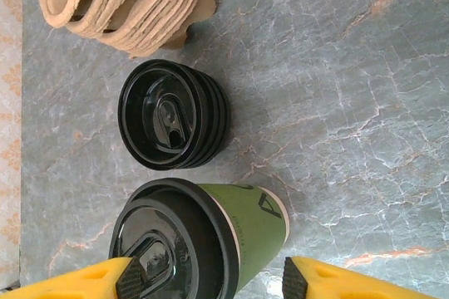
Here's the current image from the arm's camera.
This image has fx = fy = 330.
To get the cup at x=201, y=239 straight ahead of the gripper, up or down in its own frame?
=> down
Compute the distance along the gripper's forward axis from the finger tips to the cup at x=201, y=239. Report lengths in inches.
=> 2.4
